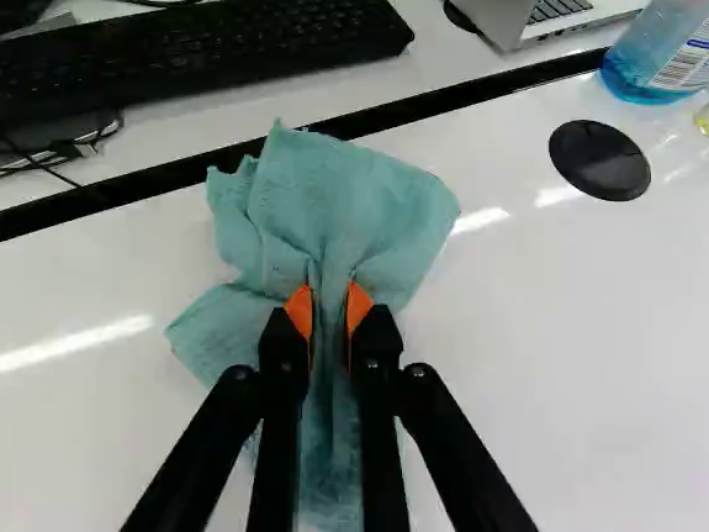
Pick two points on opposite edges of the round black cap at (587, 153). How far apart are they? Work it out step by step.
Real span ≈ 9.3 cm
Opposite edges: (550, 135), (648, 185)
Span in the image = √((648 − 550)² + (185 − 135)²) = 110 px
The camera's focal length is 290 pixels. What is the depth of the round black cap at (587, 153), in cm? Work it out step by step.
Depth = focal length × real span / span in the image = 290 × 9.3 / 110 = 24.5 cm
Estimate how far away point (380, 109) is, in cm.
28.3
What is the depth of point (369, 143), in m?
0.269
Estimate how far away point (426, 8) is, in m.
0.338
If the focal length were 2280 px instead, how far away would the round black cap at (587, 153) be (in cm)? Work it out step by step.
Depth = focal length × real span / span in the image = 2280 × 9.3 / 110 = 192.8 cm
